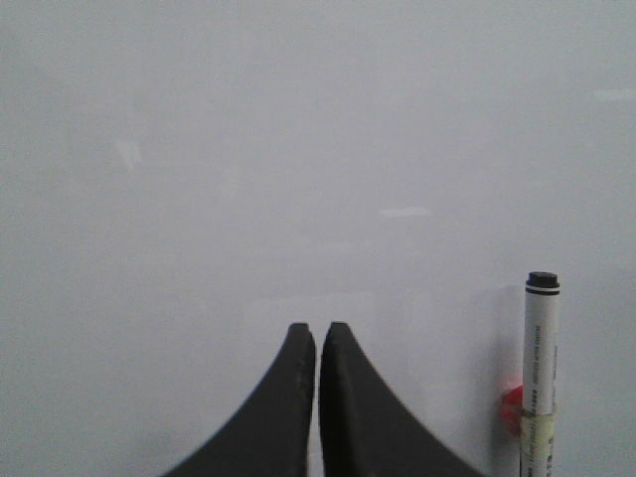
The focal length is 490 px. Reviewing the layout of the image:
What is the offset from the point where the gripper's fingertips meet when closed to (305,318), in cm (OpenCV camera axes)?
(-0.6, 1.4, 11.5)

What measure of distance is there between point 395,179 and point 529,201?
7.7 centimetres

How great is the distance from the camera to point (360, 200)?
0.23 m

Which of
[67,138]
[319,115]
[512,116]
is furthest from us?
[512,116]

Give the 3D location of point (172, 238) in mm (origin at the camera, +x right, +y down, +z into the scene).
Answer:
(-63, 9, 211)

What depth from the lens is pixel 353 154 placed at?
9.05 inches

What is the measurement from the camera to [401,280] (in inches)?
9.50

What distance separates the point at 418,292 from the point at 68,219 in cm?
16.2

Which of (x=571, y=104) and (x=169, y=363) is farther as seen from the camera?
(x=571, y=104)

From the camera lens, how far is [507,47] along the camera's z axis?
24.3 cm

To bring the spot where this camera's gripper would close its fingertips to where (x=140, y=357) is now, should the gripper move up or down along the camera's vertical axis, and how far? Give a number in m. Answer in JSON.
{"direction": "down", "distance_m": 0.027}

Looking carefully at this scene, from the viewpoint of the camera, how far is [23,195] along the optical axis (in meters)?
0.20

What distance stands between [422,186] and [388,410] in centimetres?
17.4

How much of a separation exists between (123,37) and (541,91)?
201mm

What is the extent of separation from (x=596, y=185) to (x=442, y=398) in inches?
5.60

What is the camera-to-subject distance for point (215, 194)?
0.21m

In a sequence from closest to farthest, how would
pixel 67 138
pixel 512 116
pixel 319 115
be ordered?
pixel 67 138, pixel 319 115, pixel 512 116

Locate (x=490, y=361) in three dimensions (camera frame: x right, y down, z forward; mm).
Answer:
(89, 74, 256)

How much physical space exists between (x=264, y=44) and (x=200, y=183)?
67 mm

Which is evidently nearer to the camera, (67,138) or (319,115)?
(67,138)

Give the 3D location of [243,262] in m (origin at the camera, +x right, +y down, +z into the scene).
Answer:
(-0.034, 0.020, 0.220)

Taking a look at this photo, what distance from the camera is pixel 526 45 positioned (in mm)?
246

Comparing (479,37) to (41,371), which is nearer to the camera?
(41,371)

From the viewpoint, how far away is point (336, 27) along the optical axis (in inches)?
8.77

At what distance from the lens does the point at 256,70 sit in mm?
215

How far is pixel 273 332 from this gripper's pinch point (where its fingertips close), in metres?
0.12

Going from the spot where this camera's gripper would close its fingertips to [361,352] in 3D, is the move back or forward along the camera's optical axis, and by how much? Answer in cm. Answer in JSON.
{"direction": "back", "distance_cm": 1.9}
